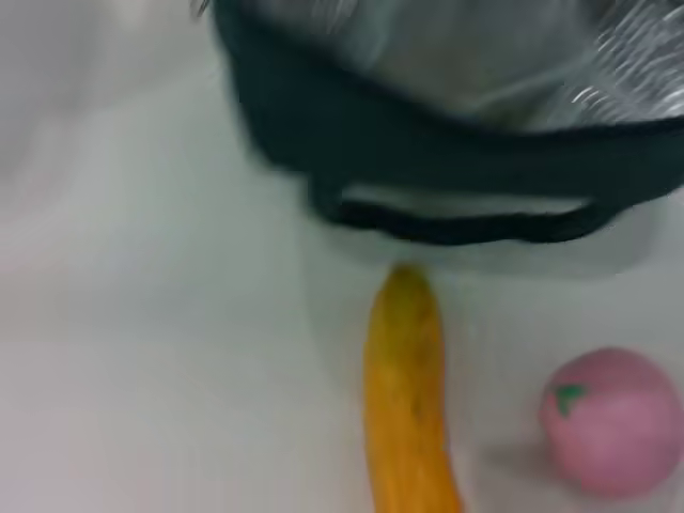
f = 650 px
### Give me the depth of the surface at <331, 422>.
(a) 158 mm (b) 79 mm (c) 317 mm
(c) 317 mm

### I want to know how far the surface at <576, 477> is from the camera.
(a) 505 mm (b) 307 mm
(b) 307 mm

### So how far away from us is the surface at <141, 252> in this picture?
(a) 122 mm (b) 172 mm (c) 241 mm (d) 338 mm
(d) 338 mm

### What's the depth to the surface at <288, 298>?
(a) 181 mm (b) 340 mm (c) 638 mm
(b) 340 mm

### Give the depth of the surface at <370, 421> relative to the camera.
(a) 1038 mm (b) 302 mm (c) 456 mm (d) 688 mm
(b) 302 mm

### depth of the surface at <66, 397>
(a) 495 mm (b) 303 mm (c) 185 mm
(b) 303 mm

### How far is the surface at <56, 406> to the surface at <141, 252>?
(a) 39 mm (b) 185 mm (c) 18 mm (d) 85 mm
(d) 85 mm

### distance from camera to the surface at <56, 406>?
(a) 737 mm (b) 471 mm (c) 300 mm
(c) 300 mm

